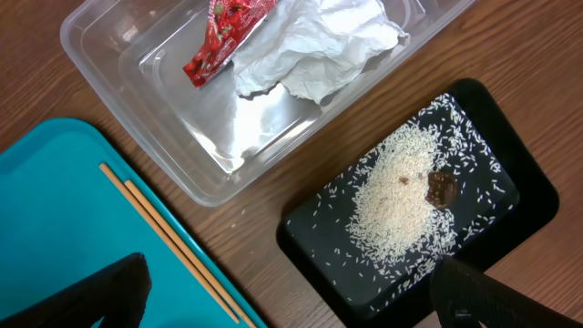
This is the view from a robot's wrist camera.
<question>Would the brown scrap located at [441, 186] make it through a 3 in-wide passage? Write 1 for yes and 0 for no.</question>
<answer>1</answer>
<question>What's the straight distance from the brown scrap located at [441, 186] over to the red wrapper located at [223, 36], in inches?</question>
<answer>11.4 in</answer>
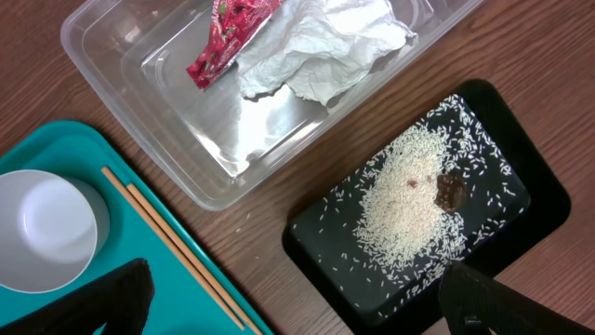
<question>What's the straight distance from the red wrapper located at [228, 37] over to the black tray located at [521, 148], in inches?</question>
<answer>13.0 in</answer>
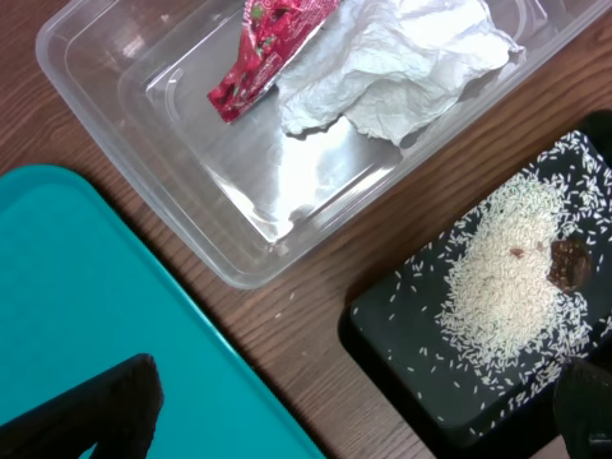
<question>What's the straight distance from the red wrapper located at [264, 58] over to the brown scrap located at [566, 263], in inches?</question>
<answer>11.2 in</answer>
